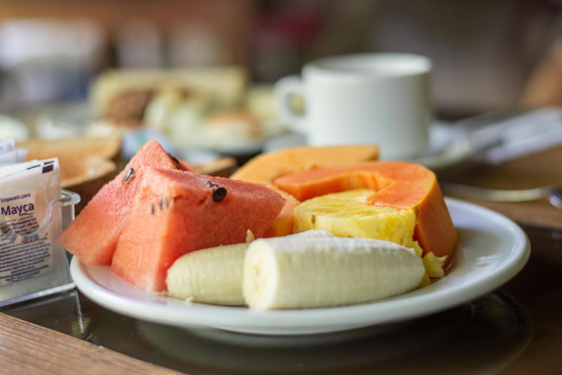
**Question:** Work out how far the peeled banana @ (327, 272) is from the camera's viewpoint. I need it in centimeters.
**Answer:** 41.2cm

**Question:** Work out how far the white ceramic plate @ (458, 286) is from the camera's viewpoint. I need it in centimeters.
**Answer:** 41.5cm

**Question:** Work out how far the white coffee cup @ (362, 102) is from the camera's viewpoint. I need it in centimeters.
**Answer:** 73.8cm

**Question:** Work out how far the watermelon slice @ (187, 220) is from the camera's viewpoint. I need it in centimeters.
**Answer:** 43.5cm

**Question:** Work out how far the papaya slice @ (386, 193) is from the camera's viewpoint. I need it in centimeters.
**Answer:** 47.8cm

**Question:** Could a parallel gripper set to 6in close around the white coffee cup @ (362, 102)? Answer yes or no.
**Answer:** Yes

